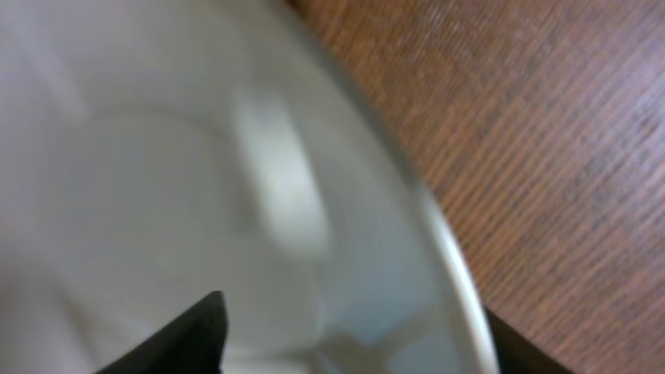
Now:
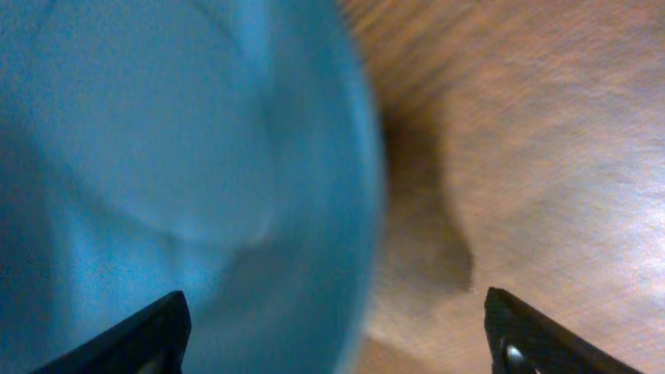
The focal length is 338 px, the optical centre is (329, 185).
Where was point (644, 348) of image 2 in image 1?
out of view
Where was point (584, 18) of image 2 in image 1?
out of view
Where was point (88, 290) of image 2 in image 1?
out of view
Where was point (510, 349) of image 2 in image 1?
on the gripper
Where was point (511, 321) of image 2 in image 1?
on the gripper
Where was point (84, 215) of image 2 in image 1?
out of view
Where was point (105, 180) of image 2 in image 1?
out of view
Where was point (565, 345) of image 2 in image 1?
on the gripper
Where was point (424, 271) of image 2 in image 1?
out of view
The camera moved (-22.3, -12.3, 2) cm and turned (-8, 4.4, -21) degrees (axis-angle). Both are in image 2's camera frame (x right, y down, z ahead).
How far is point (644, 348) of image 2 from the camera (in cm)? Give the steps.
Same point in image 1: out of view, so can't triangulate
Estimated depth ≈ 9.8 cm
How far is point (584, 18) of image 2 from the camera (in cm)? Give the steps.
Same point in image 1: out of view, so can't triangulate
Estimated depth ≈ 7.9 cm
